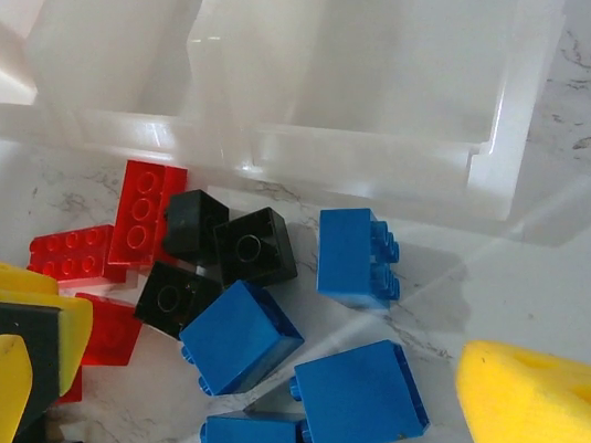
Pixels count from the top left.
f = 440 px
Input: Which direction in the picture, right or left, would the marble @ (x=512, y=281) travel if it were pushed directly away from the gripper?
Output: right
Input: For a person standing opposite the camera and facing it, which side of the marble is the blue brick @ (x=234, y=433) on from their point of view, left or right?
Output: right
